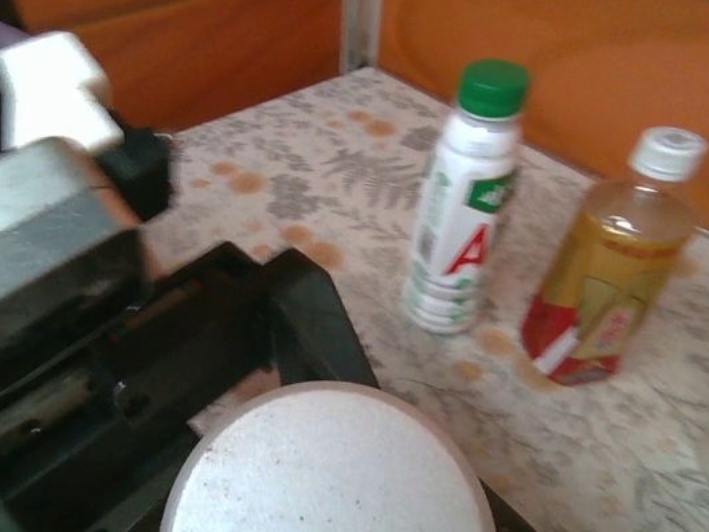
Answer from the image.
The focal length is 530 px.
After rotating the image 180 degrees, would the matte white round cap at [328, 517] be shown higher than the bottle at [606, 277]?
Yes.
If I'm looking into the lens and want the bottle at [606, 277] moved next to the matte white round cap at [328, 517], do I move it to my right or left?
Right.
To shift the view from the matte white round cap at [328, 517] toward the bottle at [606, 277], should the camera pan left or right?
Right.
Is it true that the bottle at [606, 277] is closer to the camera than the matte white round cap at [328, 517]?
No.
